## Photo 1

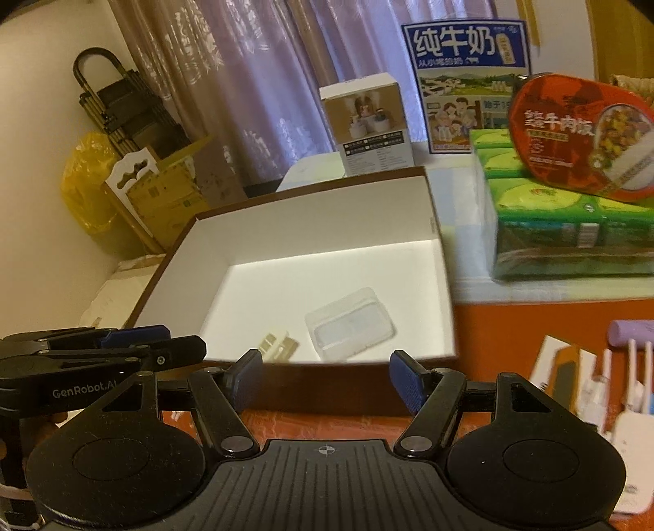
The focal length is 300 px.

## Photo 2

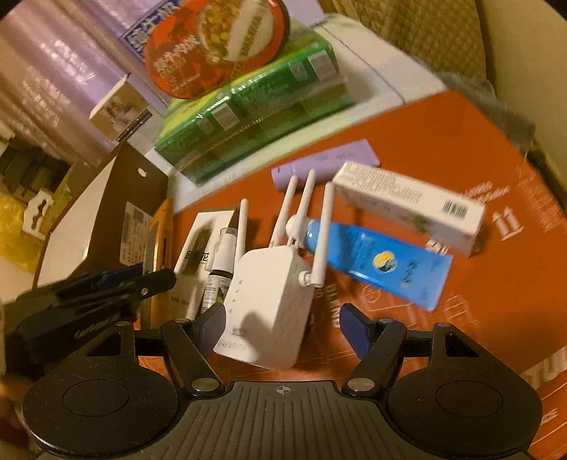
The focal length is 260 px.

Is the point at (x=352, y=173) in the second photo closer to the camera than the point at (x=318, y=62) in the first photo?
yes
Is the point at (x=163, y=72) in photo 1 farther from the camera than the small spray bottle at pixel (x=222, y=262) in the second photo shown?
yes
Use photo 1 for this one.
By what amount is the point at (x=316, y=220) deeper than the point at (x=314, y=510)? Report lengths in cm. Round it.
~38 centimeters
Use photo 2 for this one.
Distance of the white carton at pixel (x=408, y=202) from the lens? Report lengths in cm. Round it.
~18 centimeters
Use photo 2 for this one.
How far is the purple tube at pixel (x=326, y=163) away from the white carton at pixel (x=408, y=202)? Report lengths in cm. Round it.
~11 centimeters
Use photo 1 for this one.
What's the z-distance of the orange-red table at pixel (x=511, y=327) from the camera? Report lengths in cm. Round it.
~29 centimeters
